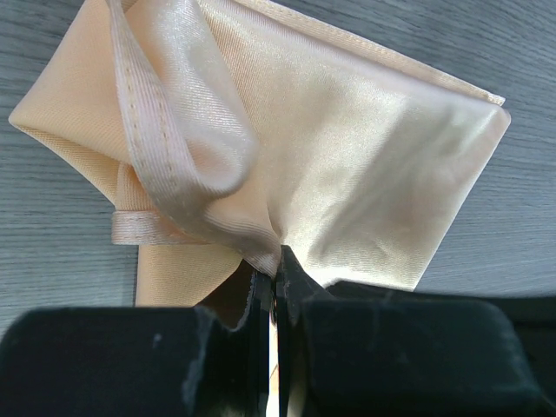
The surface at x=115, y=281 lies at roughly 133 millimetres from the camera.
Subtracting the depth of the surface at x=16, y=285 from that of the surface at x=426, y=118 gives 33 millimetres.
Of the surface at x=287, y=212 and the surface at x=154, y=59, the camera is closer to the surface at x=154, y=59.
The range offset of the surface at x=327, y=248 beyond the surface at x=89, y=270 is 45 millimetres.
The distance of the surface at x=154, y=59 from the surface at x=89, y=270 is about 81 millimetres.
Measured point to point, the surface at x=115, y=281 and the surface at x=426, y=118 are 148 millimetres apart.
